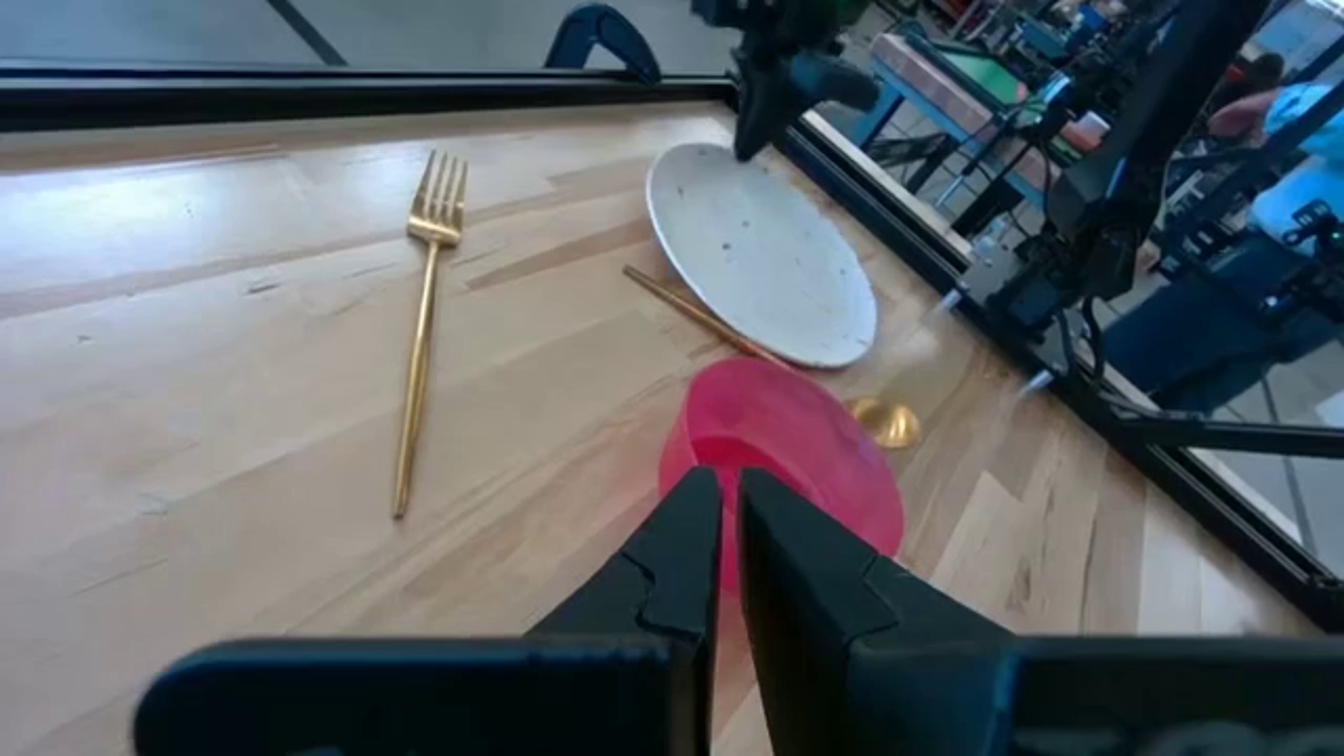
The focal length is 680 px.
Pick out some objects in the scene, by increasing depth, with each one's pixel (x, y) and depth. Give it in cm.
- pink bowl: [736, 414], 36.4 cm
- gold fork: [435, 213], 37.2 cm
- white speckled plate: [750, 244], 53.1 cm

